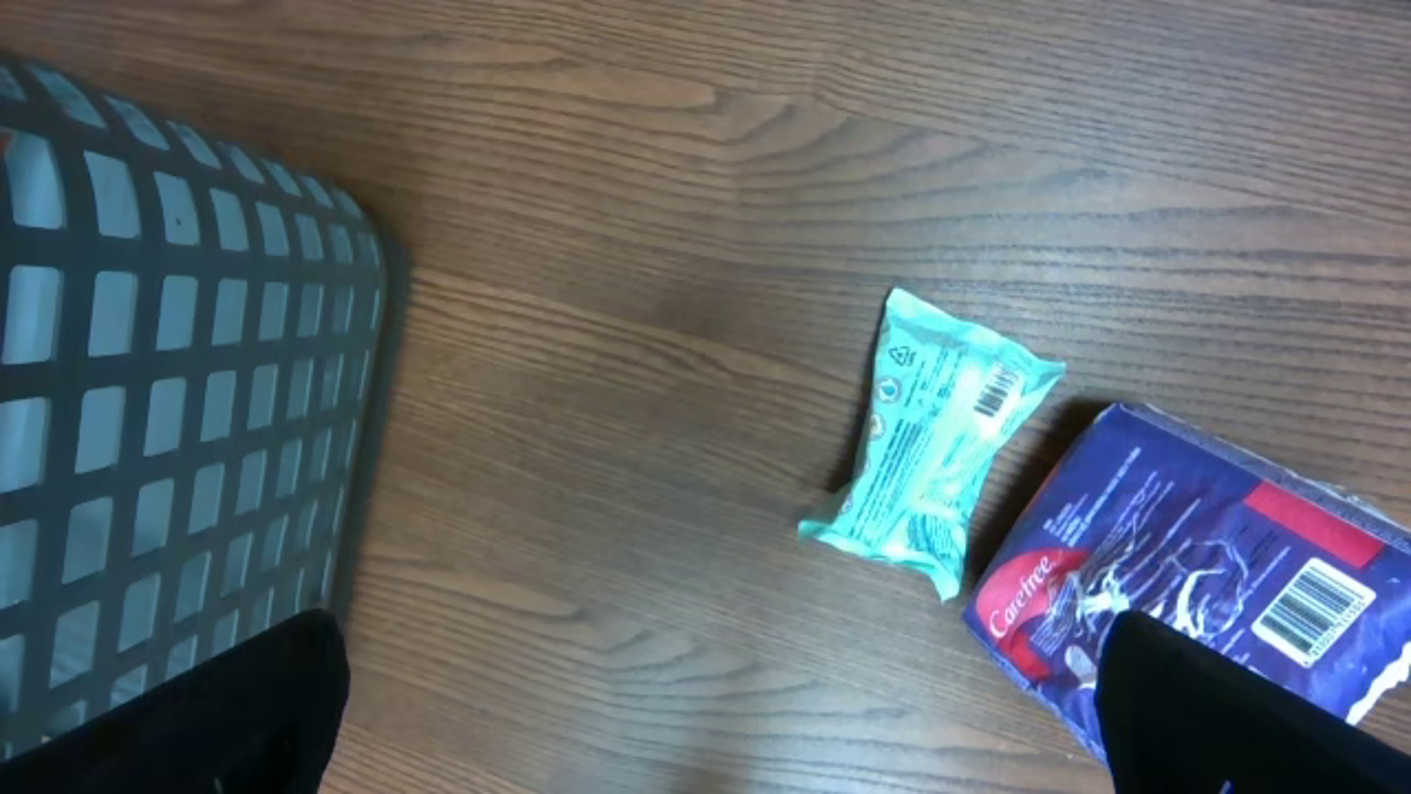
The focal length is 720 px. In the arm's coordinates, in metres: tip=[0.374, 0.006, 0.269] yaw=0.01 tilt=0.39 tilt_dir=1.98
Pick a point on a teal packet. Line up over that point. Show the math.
Teal packet: pixel (938, 442)
Spot straight below the gripper: (791, 414)
Error right in the picture ~ 0.069 m
Error up in the picture ~ -0.008 m
Picture right, in the arm's axes = (cos(yaw), sin(yaw)) = (cos(0.01), sin(0.01)) = (1.000, 0.010)
Picture up, in the arm's axes = (-sin(yaw), cos(yaw)) = (-0.010, 1.000)
Move = error right * picture right + error up * picture up = 0.069 * (1.000, 0.010) + (-0.008) * (-0.010, 1.000) = (0.069, -0.007) m
Goal = tip + move = (0.374, 0.006) + (0.069, -0.007) = (0.443, -0.001) m
Length of the move = sqrt(0.069**2 + (-0.007)**2) = 0.069 m
Lined up to begin with (within 0.02 m)? 0.069 >= 0.02, so no
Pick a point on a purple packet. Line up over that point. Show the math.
Purple packet: pixel (1202, 585)
Spot straight below the gripper: (791, 414)
Error right in the picture ~ 0.150 m
Error up in the picture ~ -0.044 m
Picture right, in the arm's axes = (cos(yaw), sin(yaw)) = (cos(0.01), sin(0.01)) = (1.000, 0.010)
Picture up, in the arm's axes = (-sin(yaw), cos(yaw)) = (-0.010, 1.000)
Move = error right * picture right + error up * picture up = 0.150 * (1.000, 0.010) + (-0.044) * (-0.010, 1.000) = (0.150, -0.042) m
Goal = tip + move = (0.374, 0.006) + (0.150, -0.042) = (0.524, -0.036) m
Length of the move = sqrt(0.150**2 + (-0.042)**2) = 0.156 m
Lined up to begin with (within 0.02 m)? 0.156 >= 0.02, so no
